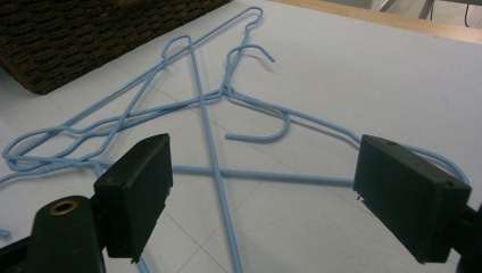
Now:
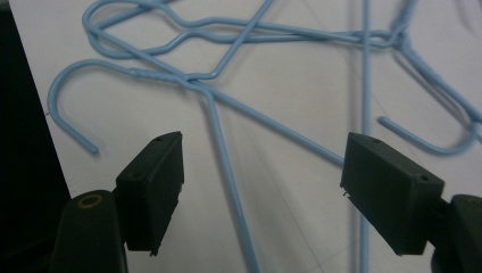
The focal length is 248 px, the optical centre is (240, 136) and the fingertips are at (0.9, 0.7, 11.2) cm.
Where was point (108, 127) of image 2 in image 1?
[21, 216]
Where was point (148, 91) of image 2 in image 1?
[54, 180]
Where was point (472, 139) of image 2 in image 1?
[288, 123]
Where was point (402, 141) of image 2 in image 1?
[246, 143]
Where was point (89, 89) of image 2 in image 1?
[5, 196]
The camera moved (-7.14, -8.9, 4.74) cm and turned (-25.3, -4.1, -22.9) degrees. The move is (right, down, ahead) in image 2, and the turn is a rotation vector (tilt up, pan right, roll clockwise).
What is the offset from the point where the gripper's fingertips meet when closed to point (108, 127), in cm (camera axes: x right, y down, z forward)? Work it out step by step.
In image 1: (21, 216)
Lens distortion: small
Corrected for the turn = (21, 216) rotated by (25.3, 4.1, 22.9) degrees = (52, 20)
Shift in y = 20 - 127 = -107 px
Pixels from centre = 20 - 136 = -116 px
Depth = (focal length × move down - pixels from centre × move ahead) / shift = (248 × (-8.9) - (-116) × 4.74) / (-107) = (-2207.2 - (-549.84)) / (-107) = -1657.36 / (-107) = 15.5 cm
Right of the camera = (x - centre x) × depth / focal length = (108 - 240) × 15.5 / 248 = -8.2 cm
Down from the camera = (y - centre y) × depth / focal length = (127 - 136) × 15.5 / 248 = -0.6 cm
Offset = (right, down, depth) - fingertips = (-8.2, -0.6, 15.5) - (0.9, 0.7, 11.2) = (-9.1, -1.3, 4.3) cm
If I closed now, would that point be between the fingertips? no
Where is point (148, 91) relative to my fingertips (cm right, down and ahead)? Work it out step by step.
In image 1: (54, 180)
Lens distortion: small
Corrected for the turn = (54, 180) rotated by (25.3, 4.1, 22.9) degrees = (86, -5)
Shift in y = -5 - 91 = -96 px
Pixels from centre = -5 - 136 = -141 px
Depth = (focal length × move down - pixels from centre × move ahead) / shift = (248 × (-8.9) - (-141) × 4.74) / (-96) = (-2207.2 - (-668.34)) / (-96) = -1538.86 / (-96) = 16.0 cm
Right of the camera = (x - centre x) × depth / focal length = (148 - 240) × 16.0 / 248 = -5.9 cm
Down from the camera = (y - centre y) × depth / focal length = (91 - 136) × 16.0 / 248 = -2.9 cm
Offset = (right, down, depth) - fingertips = (-5.9, -2.9, 16.0) - (0.9, 0.7, 11.2) = (-6.8, -3.6, 4.8) cm
If I closed now, would that point be between the fingertips? no
